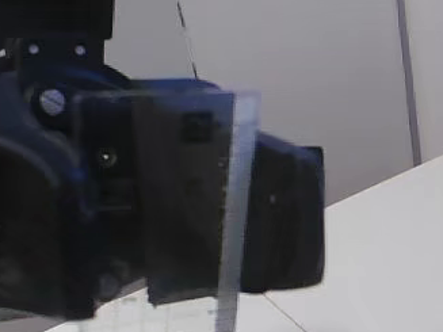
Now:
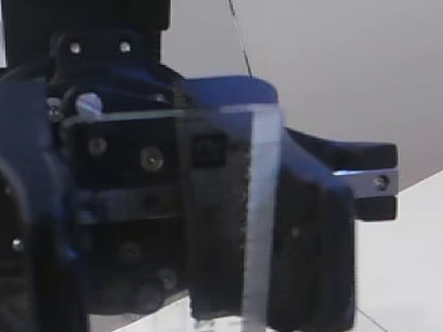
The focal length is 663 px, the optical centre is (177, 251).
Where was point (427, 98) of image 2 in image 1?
[366, 116]
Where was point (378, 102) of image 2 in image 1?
[320, 117]
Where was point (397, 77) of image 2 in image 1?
[338, 95]
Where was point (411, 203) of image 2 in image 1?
[342, 214]
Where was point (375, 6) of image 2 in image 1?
[320, 25]
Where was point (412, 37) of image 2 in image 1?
[353, 57]
